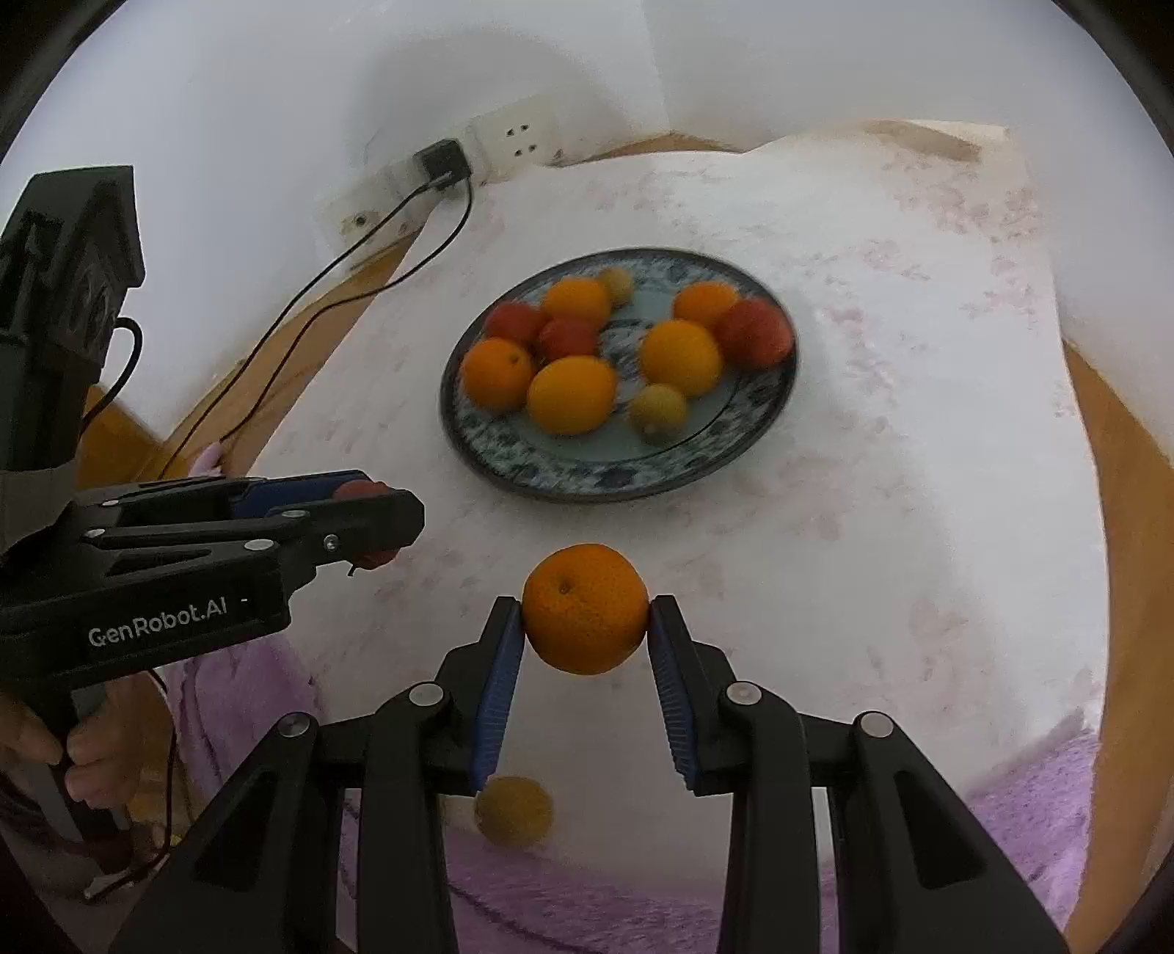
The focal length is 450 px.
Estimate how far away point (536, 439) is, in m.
0.20
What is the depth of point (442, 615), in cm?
17.6
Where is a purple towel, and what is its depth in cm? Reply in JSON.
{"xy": [242, 680], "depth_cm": 16.3}
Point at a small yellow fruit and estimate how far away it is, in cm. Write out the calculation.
Position in the image: (658, 412)
Opposite edges: (635, 429), (682, 394)
Apparent size = √((682 - 635)² + (429 - 394)²) = 59 px
Real size ≈ 2.3 cm
Depth = focal length · real size / apparent size = 450 · 2.3 / 59 = 17.5 cm
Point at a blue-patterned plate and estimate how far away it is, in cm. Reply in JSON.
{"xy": [605, 465], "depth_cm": 18.8}
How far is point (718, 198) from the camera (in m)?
0.30
